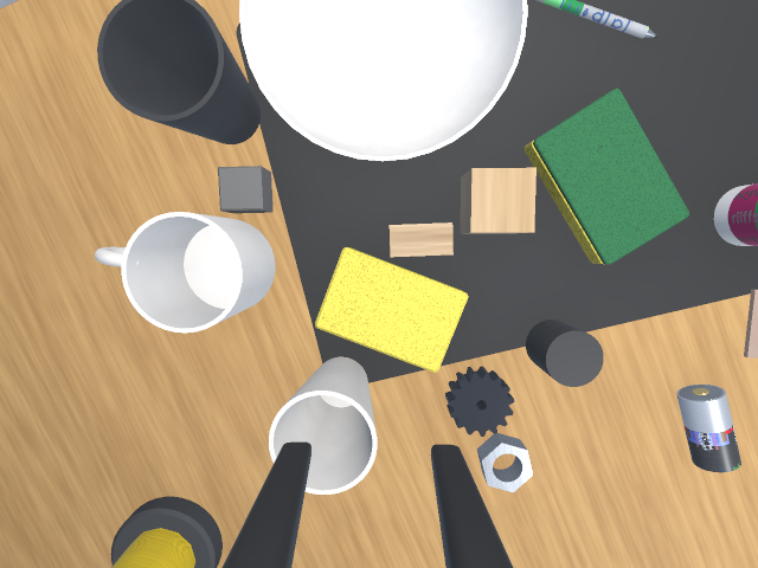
In the photo, the cup located at (177, 70) is found to the left of the gripper.
Measured sideways from the fingers, the position of the sponge located at (391, 309) is 1.2 cm right.
From the fingertips, the distance to the gear located at (486, 408) comes to 28.8 cm.
